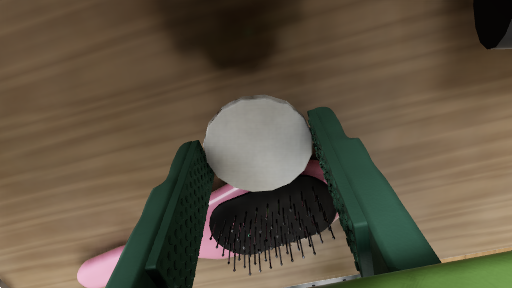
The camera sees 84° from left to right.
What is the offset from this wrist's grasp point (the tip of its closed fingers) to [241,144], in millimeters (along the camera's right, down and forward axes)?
(-8, 5, -13)

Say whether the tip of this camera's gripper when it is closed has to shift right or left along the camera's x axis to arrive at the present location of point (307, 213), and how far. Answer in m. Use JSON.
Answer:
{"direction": "right", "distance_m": 0.031}

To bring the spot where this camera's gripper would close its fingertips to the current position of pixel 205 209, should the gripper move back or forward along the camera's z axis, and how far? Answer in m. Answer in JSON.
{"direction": "back", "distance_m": 0.026}

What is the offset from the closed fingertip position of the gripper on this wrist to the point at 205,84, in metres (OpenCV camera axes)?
(-0.031, -0.031, 0.025)

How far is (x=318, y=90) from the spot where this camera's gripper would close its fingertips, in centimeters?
5.4

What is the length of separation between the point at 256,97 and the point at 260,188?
4.9cm

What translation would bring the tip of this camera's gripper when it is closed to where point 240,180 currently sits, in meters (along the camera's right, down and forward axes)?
(-0.009, 0.023, -0.002)

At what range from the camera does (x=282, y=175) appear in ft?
0.468

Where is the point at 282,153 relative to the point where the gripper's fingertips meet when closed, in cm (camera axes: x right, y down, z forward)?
(1.2, 0.9, -1.0)

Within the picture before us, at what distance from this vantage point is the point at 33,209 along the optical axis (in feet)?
0.721

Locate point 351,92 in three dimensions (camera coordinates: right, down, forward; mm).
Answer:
(58, -31, 175)

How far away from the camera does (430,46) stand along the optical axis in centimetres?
16.1

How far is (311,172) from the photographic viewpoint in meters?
0.187

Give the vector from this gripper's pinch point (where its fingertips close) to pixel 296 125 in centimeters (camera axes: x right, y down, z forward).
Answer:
(1.7, -0.4, -1.7)

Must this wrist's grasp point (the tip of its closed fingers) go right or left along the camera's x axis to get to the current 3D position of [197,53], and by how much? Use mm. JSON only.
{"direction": "left", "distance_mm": 34}

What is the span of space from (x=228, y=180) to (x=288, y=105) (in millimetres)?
49

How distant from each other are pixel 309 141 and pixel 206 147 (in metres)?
0.048

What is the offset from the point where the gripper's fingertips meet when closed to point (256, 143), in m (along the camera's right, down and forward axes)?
(-0.001, 0.004, -0.013)

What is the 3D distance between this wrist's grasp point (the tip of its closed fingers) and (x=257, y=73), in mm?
43

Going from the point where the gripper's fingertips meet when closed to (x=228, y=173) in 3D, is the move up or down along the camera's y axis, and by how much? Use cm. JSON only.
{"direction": "down", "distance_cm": 1.9}
